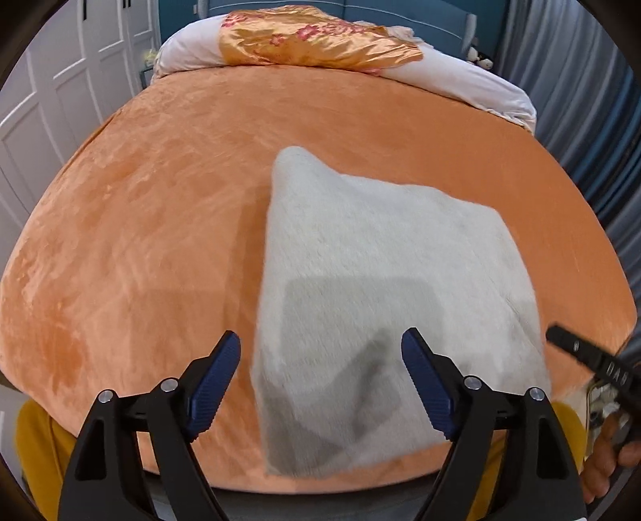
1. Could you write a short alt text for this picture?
A two-jawed gripper reaches toward a pale fuzzy cloth lying on a bed with an orange cover.
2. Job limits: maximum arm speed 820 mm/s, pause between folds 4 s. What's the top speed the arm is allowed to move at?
820 mm/s
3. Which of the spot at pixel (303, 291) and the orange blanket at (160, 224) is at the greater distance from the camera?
orange blanket at (160, 224)
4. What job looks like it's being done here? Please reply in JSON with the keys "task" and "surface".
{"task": "handling or folding a piece of cloth", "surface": "bed"}
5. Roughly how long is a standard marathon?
About 42.2 kilometres
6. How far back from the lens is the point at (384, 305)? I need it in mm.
140
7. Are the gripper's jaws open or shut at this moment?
Open
